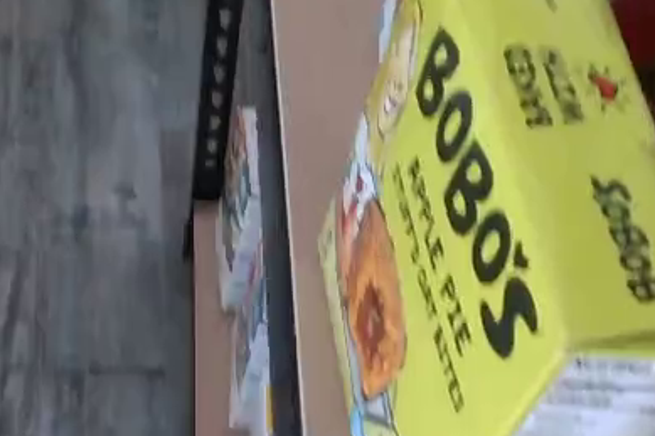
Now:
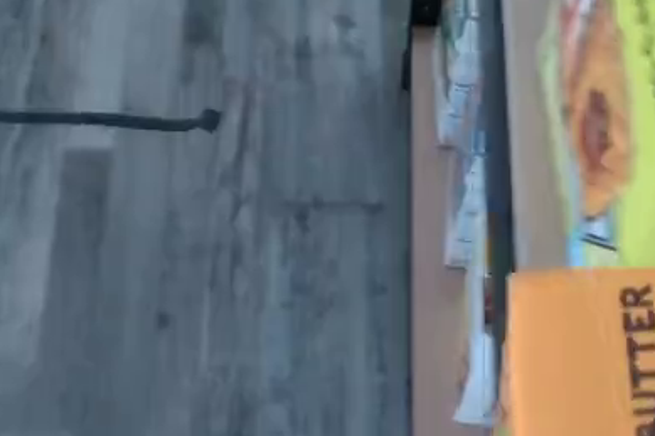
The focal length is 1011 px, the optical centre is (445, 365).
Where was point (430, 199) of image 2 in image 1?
[213, 365]
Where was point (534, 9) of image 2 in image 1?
[315, 207]
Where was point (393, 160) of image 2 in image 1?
[174, 327]
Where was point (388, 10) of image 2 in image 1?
[169, 183]
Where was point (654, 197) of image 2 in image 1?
[426, 383]
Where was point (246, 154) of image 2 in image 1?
[17, 320]
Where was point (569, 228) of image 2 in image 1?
[351, 405]
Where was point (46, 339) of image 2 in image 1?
out of view
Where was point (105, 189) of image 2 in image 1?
out of view
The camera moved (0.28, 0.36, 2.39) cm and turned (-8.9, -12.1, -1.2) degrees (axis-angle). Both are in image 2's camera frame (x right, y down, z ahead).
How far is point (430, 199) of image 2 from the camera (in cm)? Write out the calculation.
Same point in image 1: (213, 365)
Lens distortion: small
Corrected for the turn = (213, 365) rotated by (8.9, 12.1, 1.2) degrees = (431, 206)
Shift in y = 206 - 199 = 7 px, too small to triangulate
Estimated depth ~ 111.2 cm
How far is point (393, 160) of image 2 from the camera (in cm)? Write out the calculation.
Same point in image 1: (174, 327)
Lens distortion: small
Corrected for the turn = (174, 327) rotated by (8.9, 12.1, 1.2) degrees = (394, 167)
Shift in y = 167 - 160 = 7 px, too small to triangulate
Estimated depth ~ 122.8 cm
